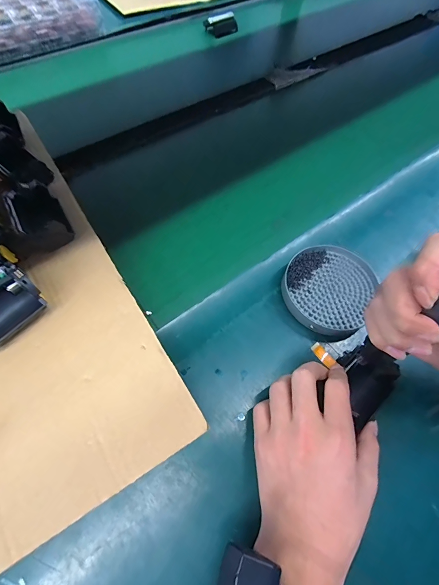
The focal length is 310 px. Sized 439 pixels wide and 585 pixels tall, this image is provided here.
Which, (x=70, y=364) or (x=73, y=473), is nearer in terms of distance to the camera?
(x=73, y=473)

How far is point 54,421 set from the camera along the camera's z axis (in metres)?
0.251

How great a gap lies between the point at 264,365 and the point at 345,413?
0.354ft

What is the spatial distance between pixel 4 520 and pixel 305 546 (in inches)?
8.31

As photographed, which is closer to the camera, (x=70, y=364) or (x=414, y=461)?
(x=70, y=364)

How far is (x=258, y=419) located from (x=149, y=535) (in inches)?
5.15

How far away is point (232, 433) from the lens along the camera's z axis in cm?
31.0

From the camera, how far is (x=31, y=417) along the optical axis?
25.2cm

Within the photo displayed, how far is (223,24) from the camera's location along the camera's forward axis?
734mm

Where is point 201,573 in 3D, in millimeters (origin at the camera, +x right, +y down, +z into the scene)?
(-14, 227, 253)

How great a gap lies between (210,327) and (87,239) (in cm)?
16.9

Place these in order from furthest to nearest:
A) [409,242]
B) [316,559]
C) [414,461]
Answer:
[409,242] → [414,461] → [316,559]

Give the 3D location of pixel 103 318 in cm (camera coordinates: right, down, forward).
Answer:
(-11.2, 2.6, 30.4)

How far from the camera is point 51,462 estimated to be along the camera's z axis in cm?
23.7

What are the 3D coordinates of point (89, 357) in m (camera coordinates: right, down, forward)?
(-0.116, 0.057, 0.279)

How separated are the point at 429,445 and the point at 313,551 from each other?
178 millimetres

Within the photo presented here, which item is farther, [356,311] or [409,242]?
[409,242]

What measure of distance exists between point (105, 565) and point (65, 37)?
0.877m

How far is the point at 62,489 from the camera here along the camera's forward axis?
22.9cm

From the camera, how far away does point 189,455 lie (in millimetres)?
297

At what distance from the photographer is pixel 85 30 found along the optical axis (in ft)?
2.168

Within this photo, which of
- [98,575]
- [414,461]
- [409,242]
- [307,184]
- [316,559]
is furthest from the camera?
[307,184]

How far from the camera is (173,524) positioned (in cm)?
26.7
